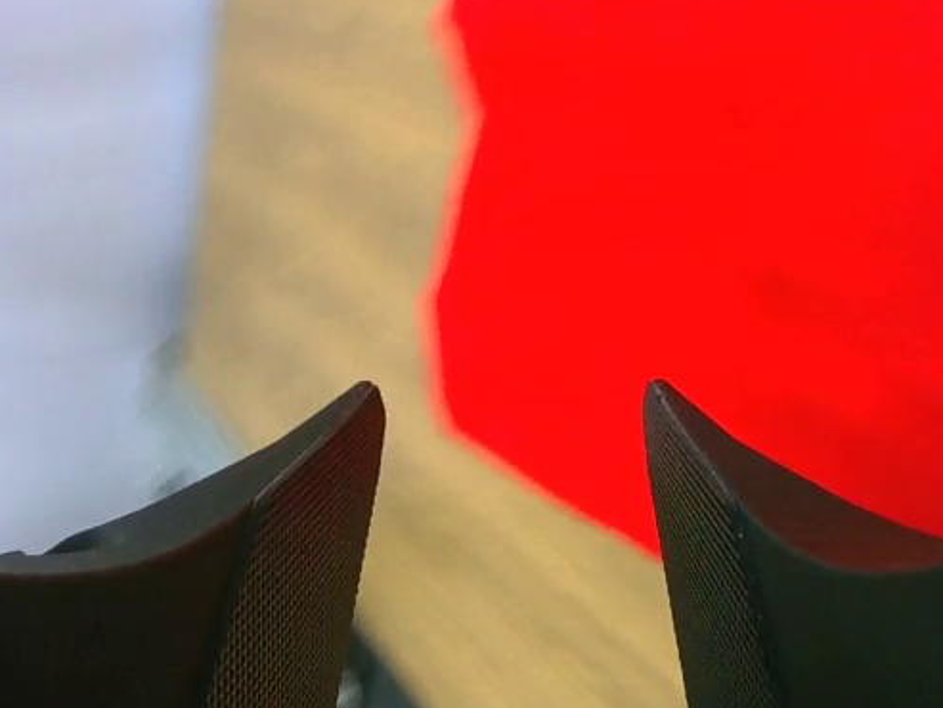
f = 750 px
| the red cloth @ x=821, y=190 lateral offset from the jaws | 0.088 m to the right |
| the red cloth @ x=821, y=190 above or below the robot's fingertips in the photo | above |
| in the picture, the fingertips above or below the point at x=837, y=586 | above |
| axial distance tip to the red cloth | 0.081 m |
